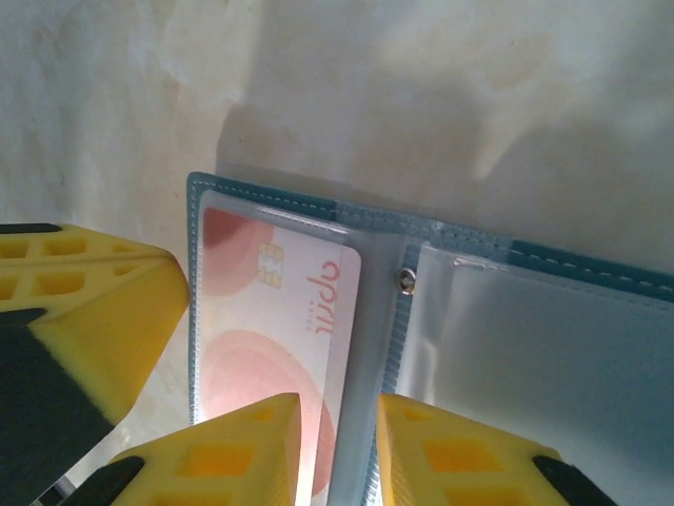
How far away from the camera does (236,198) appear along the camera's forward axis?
0.382 feet

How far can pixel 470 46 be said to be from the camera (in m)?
0.085

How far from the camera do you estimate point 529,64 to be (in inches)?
3.12

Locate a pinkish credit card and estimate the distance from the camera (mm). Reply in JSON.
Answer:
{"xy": [263, 348], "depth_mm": 118}

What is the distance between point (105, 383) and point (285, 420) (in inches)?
1.88

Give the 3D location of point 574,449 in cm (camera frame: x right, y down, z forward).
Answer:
(4.7, 3.8, 8.1)

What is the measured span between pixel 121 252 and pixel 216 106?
2.13 inches

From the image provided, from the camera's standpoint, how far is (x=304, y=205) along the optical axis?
11.1 centimetres

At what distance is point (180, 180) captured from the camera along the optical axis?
0.148 metres

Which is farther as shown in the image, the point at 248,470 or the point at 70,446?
the point at 70,446

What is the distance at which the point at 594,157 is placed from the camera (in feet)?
0.248

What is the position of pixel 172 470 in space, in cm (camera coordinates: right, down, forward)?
(-2.4, 3.1, 6.1)

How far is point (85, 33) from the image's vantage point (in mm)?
170

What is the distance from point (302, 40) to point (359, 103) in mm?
25

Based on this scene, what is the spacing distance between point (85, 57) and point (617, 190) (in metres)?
0.199

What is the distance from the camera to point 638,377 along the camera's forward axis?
7.3 cm
